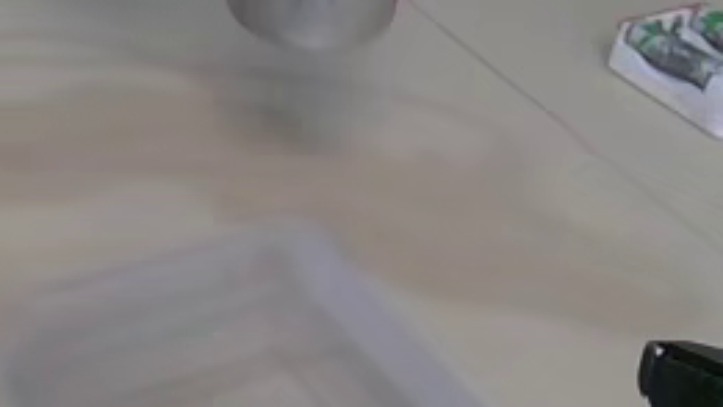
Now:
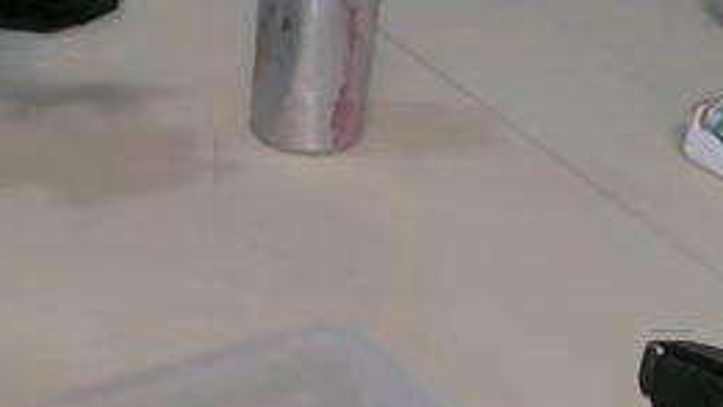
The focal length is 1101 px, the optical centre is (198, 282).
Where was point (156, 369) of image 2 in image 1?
[119, 263]
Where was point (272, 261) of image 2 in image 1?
[225, 162]
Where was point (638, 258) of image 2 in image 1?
[562, 166]
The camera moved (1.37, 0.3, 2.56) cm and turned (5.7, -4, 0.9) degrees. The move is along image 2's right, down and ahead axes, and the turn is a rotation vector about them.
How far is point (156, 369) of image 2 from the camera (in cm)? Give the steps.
Match in image 1: (119, 263)
Lens distortion: small
Without the rotation = (119, 263) rotated by (-5.7, 4, -0.9) degrees = (197, 373)
Disparity in x = 197 - 156 = 41 px
Pixels from centre = 197 - 198 = -1 px
Depth = (focal length * move right - pixels from centre * move ahead) / disparity = (1101 * 1.37 - (-1) * 2.56) / 41 = (1508.37 - (-2.56)) / 41 = 1510.93 / 41 = 36.9 cm
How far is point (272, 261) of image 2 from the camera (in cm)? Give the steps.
Match in image 1: (225, 162)
Lens distortion: small
Without the rotation = (225, 162) rotated by (-5.7, 4, -0.9) degrees = (301, 271)
Disparity in x = 301 - 272 = 29 px
Pixels from centre = 301 - 198 = 103 px
Depth = (focal length * move right - pixels from centre * move ahead) / disparity = (1101 * 1.37 - 103 * 2.56) / 29 = (1508.37 - 263.68) / 29 = 1244.69 / 29 = 42.9 cm
